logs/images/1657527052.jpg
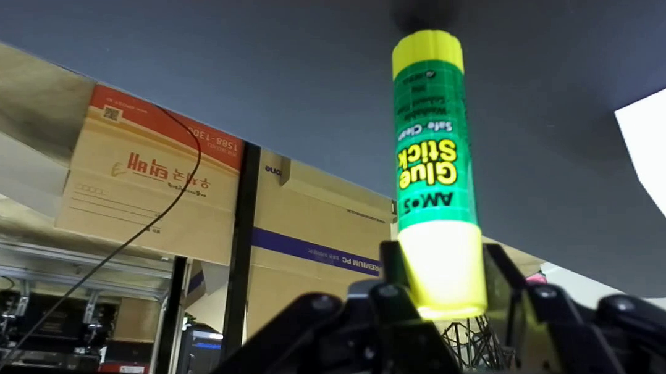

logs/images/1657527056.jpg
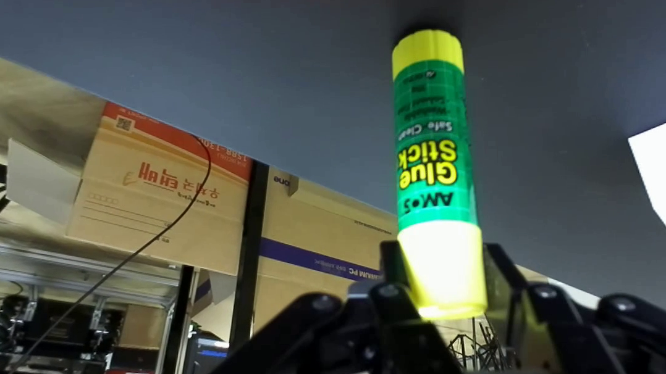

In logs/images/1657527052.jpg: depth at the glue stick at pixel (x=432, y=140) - 6.6 in.
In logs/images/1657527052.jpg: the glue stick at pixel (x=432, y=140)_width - 1.1 in.
